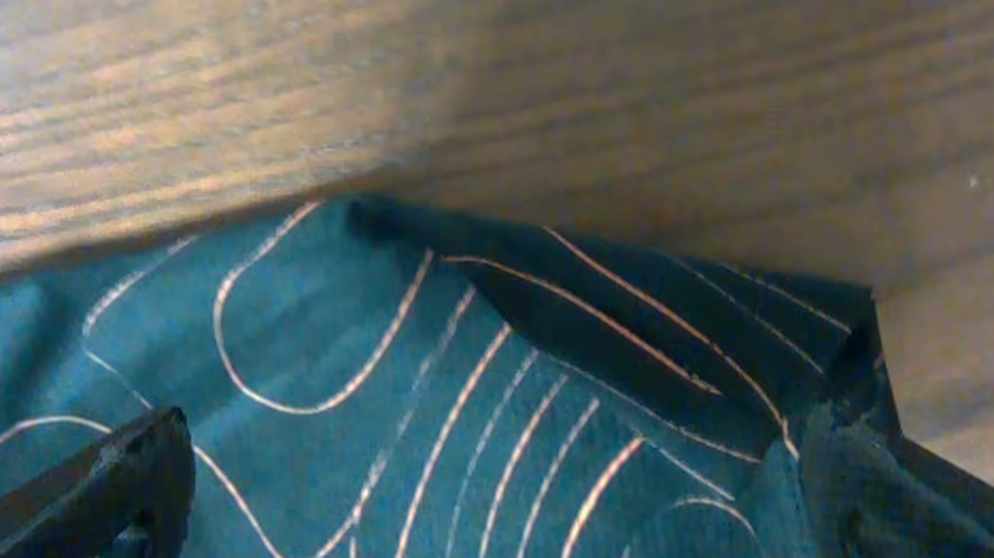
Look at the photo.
How far forward of the tool tip is the patterned cloth seen at (508, 406), along the tool axis?
a. 4 centimeters
b. 2 centimeters
Answer:
a. 4 centimeters
Determine whether the gripper is lined up with the patterned cloth seen at (508, 406) to a tolerance of 4 centimeters.
a. Yes
b. No
Answer:
a. Yes
